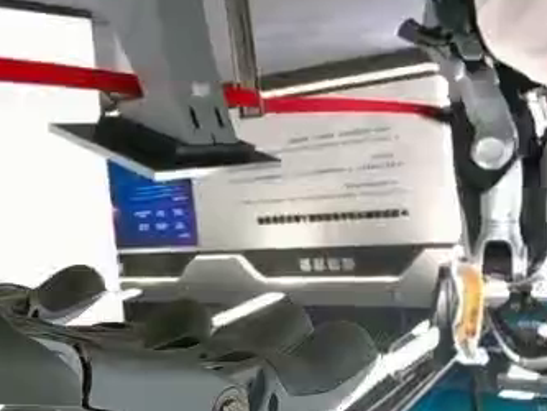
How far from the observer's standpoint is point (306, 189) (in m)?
8.12

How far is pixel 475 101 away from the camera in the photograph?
1.89 metres

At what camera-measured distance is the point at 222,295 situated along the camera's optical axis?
8752 mm

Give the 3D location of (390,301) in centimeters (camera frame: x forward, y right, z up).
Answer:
(782.2, 119.3, -99.2)

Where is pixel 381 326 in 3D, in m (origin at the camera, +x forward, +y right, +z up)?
(7.872, 1.111, -1.258)

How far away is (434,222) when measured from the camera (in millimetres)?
7535

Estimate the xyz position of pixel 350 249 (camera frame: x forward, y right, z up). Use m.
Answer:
(7.956, 0.805, -0.455)

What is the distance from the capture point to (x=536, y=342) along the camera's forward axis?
2197 millimetres

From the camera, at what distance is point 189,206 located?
886.7 cm

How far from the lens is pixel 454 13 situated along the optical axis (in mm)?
1917

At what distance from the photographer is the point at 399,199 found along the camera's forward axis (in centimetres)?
766.9

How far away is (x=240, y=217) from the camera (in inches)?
336.34
